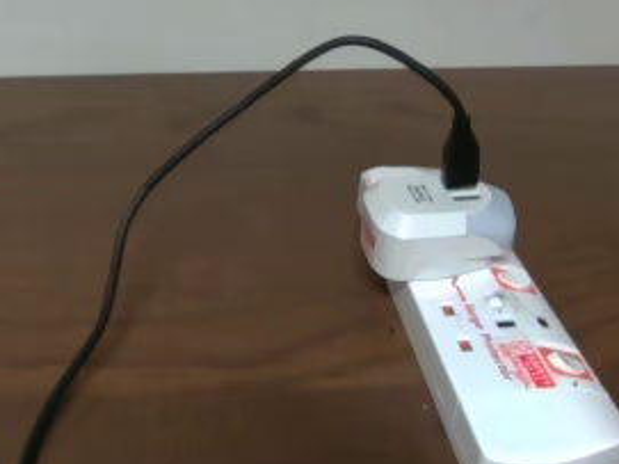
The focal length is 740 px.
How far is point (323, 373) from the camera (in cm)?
33.4
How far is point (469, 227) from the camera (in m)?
0.339
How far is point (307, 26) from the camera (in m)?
0.608
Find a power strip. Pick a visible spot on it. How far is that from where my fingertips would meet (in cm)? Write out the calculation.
Where the fingertips would meet: at (247, 461), depth ≈ 9.5 cm
Power strip: at (537, 430), depth ≈ 27.4 cm
Ahead = object depth − fingertip depth = 27.4 − 9.5 = 17.9 cm
Right of the fingertips ≈ 10.8 cm
Down from the fingertips ≈ 5.5 cm
Total distance = √(ahead² + right² + down²) = √(17.9² + 10.8² + 5.5²) = 21.6 cm
